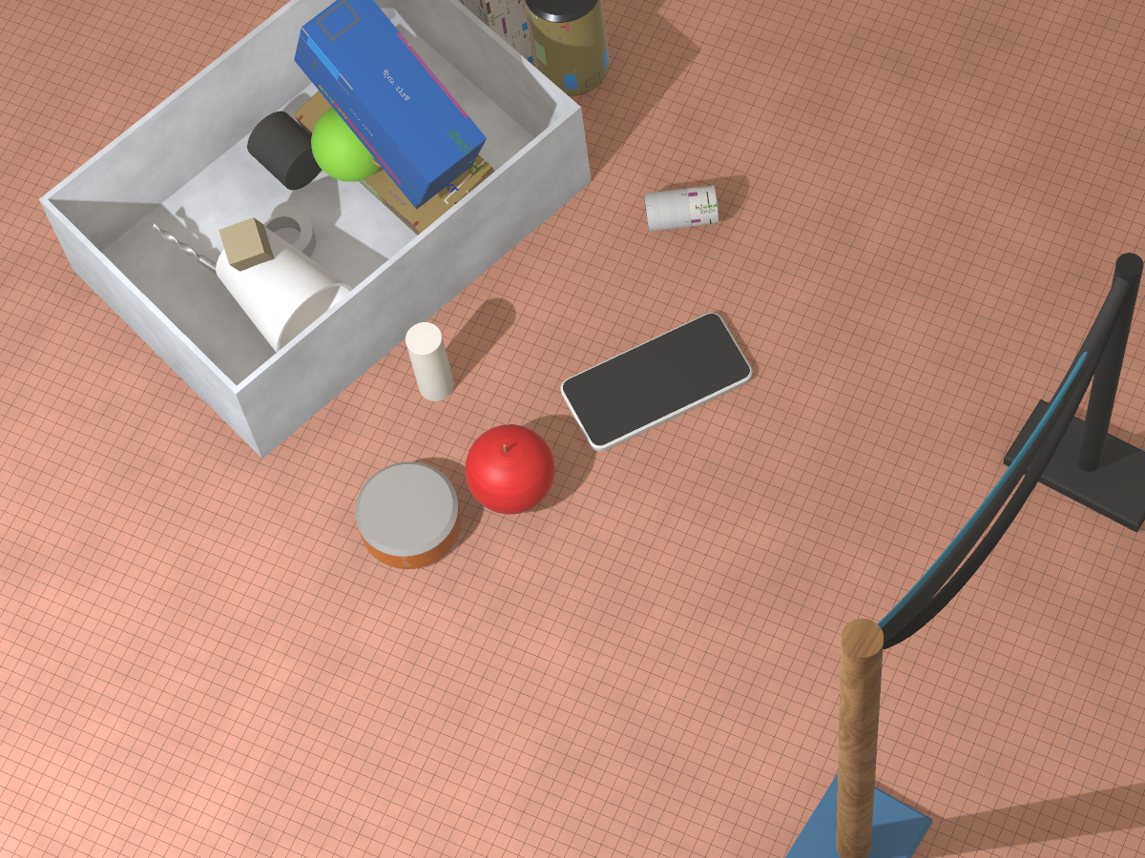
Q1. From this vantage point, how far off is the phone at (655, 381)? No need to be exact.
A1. around 8 feet

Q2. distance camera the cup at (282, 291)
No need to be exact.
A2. around 8 feet

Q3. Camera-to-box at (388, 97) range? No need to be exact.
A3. around 7 feet

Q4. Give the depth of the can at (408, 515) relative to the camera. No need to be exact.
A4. around 7 feet

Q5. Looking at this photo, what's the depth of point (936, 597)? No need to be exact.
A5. around 6 feet

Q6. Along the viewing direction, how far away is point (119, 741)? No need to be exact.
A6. around 7 feet

